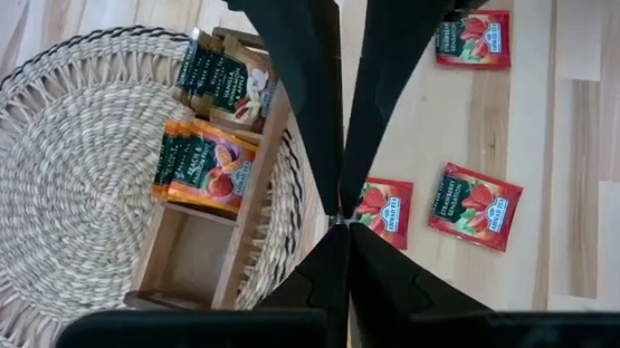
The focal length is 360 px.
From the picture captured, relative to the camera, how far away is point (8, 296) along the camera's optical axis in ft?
1.161

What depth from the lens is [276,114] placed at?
0.318 meters

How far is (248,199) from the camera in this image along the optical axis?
0.304 metres

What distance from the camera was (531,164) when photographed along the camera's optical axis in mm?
345

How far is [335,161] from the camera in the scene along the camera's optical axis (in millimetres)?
109

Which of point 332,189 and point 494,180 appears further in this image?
point 494,180

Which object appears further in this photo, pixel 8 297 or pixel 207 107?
pixel 8 297

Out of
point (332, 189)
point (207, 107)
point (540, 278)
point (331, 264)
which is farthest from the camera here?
point (540, 278)

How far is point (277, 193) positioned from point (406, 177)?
0.413 feet

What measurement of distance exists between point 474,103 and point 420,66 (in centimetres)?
6.5

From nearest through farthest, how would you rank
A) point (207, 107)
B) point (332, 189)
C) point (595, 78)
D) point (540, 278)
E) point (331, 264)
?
point (331, 264)
point (332, 189)
point (207, 107)
point (540, 278)
point (595, 78)

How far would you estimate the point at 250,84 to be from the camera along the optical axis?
0.314m

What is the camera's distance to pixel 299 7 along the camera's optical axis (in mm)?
89

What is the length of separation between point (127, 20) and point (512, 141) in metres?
0.423

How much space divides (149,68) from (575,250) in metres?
0.459

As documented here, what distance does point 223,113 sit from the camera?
0.986 ft

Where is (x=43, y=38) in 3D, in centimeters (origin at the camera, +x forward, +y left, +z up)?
(40.4, 29.5, 15.0)

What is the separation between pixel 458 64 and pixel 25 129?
0.454 m

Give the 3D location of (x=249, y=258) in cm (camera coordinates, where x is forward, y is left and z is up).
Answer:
(34.6, 5.7, -8.1)

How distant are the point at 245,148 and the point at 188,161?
51mm

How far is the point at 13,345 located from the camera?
0.345m

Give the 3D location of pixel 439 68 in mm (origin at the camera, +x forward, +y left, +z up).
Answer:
(367, -132, 108)

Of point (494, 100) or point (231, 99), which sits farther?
point (494, 100)
